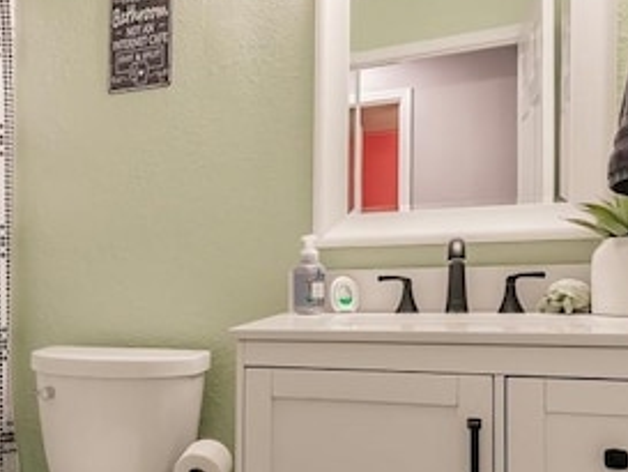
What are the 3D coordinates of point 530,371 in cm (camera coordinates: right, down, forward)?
(33, 22, 119)

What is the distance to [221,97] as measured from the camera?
1.85 metres

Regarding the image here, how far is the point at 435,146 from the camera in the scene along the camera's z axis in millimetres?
1773

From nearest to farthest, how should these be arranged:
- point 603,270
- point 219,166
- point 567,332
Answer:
point 567,332, point 603,270, point 219,166

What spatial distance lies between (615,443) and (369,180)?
83 cm

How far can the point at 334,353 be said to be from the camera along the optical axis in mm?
1246

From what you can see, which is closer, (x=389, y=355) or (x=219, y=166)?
(x=389, y=355)

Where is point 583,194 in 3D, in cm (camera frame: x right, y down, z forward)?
(56, -8, 168)

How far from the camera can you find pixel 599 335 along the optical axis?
1.15 m

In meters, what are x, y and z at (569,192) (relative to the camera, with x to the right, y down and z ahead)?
(0.53, -0.09, 1.69)

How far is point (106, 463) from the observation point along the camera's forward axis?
5.10 ft

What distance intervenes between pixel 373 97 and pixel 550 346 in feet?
2.71

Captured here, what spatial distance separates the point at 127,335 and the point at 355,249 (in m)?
0.67

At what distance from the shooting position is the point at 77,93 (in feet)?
6.43

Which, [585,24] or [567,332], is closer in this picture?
[567,332]

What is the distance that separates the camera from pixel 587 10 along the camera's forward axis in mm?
1707

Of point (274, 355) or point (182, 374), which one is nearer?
point (274, 355)

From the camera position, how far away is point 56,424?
1.59m

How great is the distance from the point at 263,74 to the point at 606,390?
109 cm

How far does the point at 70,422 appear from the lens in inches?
61.9

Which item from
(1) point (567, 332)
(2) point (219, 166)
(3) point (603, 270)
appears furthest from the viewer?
(2) point (219, 166)

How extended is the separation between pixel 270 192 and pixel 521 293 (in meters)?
0.62
